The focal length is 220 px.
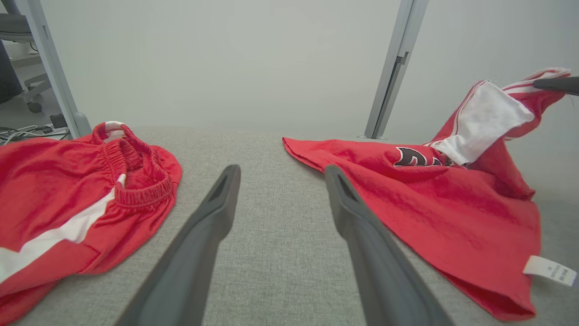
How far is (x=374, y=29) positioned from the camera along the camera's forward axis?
578 mm

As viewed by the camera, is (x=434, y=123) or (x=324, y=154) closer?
(x=324, y=154)

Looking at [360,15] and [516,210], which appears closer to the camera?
[516,210]

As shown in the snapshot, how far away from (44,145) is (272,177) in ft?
0.804

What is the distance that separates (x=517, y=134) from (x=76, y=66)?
1.053m

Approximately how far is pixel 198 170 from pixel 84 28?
674 millimetres

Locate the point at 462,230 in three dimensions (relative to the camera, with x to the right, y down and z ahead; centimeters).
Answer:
(17.8, 7.4, 21.9)

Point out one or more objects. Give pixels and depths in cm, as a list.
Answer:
- garment (453, 208): 25.1 cm

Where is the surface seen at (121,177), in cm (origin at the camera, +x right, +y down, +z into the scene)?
(-16.6, 2.0, 21.7)

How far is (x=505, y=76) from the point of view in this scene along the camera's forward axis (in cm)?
61.6

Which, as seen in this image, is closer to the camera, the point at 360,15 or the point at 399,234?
the point at 399,234

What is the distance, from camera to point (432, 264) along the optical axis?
193 millimetres

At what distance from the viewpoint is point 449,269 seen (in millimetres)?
188

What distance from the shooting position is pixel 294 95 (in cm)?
68.0

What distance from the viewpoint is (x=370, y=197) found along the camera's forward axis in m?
0.256

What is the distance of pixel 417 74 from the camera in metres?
0.635

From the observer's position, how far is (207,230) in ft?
0.232

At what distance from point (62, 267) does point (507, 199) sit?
17.03 inches
